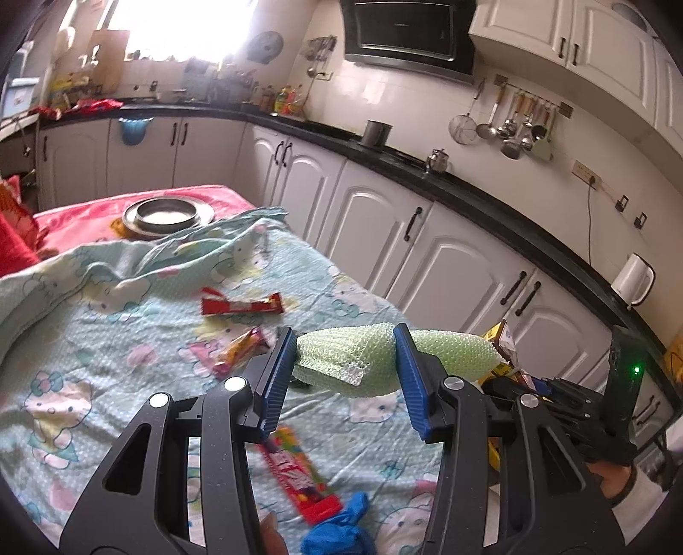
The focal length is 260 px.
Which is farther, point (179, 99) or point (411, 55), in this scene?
point (179, 99)

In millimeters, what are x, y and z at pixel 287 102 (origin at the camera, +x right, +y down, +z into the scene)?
(-381, -1212, 1570)

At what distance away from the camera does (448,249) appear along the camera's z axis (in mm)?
800

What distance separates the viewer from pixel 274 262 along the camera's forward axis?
1.451 ft

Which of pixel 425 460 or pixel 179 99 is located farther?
pixel 179 99

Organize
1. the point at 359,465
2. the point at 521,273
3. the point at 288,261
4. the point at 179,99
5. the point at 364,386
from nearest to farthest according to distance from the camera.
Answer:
the point at 364,386
the point at 359,465
the point at 288,261
the point at 521,273
the point at 179,99

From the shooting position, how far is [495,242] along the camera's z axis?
2.278ft

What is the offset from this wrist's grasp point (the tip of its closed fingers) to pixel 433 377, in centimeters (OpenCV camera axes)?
(3.0, 0.0, -5.3)

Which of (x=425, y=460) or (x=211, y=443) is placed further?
(x=425, y=460)

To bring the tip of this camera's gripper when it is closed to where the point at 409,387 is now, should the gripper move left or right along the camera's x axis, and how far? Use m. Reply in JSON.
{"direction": "right", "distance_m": 0.024}

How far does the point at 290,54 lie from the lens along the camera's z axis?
1611 mm

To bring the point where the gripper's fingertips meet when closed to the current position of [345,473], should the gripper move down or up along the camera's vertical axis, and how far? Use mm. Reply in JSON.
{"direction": "down", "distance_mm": 154}

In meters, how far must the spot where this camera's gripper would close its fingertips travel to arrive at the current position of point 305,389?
0.17

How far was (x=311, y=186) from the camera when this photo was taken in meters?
1.13

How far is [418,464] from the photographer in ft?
0.72

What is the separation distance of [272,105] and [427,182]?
157.3 cm

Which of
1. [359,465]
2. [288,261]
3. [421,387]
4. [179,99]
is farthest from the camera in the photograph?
[179,99]

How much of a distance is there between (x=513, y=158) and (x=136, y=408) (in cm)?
149.6

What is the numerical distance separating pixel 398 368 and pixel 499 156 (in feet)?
4.47

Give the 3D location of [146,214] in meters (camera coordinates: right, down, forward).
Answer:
(-0.392, -0.116, 0.414)

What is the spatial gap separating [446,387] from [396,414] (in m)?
0.25

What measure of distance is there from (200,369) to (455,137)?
1.42 m

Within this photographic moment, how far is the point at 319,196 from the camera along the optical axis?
1.11 metres

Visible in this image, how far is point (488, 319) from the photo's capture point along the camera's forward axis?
752mm

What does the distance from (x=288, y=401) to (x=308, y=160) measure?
107.6 centimetres

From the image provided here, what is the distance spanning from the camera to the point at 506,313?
2.323 ft

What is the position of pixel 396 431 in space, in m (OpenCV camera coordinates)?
(0.063, 0.180, 0.253)
